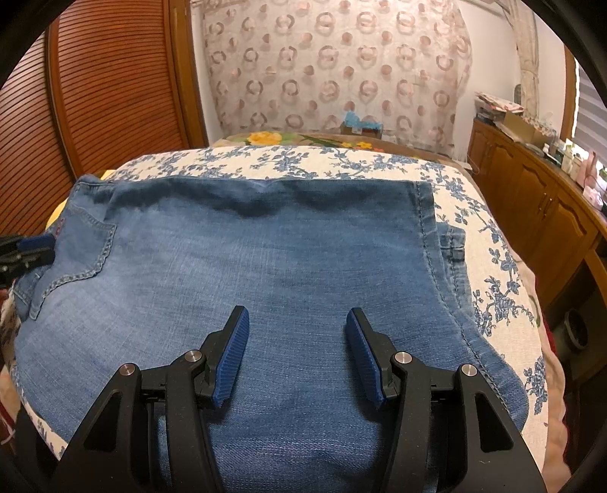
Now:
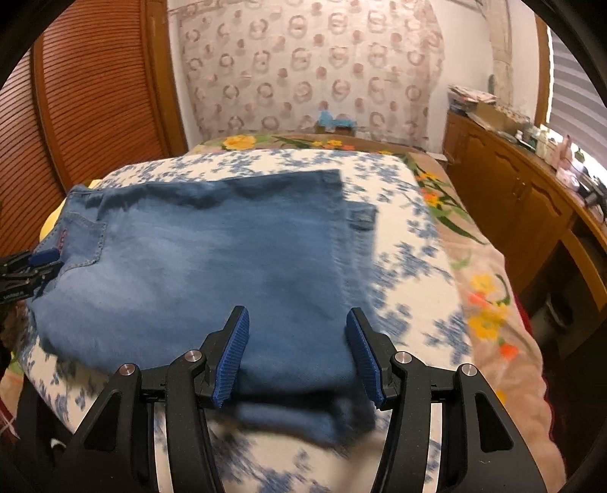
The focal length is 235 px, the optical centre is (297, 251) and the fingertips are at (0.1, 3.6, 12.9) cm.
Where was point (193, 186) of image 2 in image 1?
[234, 185]
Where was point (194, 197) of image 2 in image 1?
[238, 201]
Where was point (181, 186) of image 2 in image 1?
[216, 183]
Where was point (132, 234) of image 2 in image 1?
[149, 244]
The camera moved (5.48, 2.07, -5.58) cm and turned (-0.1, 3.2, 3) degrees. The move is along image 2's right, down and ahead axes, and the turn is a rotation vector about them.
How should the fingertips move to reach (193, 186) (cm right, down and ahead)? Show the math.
Match in image 1: (234, 185)
Lens distortion: too large to triangulate
Depth ≈ 24.6 cm
Right of the camera ≈ -12.1 cm
Down from the camera ≈ -7.6 cm
From the fingertips = (right, down, depth) − fingertips = (-12.1, -7.6, 24.6) − (0.1, 3.6, 12.9) = (-12.2, -11.2, 11.7) cm
Would the fingertips close on that exact spot? no
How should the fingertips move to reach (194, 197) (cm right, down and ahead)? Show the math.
Match in image 1: (238, 201)
Lens distortion: too large to triangulate
Depth ≈ 24.4 cm
Right of the camera ≈ -11.7 cm
Down from the camera ≈ -6.1 cm
From the fingertips = (right, down, depth) − fingertips = (-11.7, -6.1, 24.4) − (0.1, 3.6, 12.9) = (-11.8, -9.7, 11.5) cm
Would the fingertips close on that exact spot? no
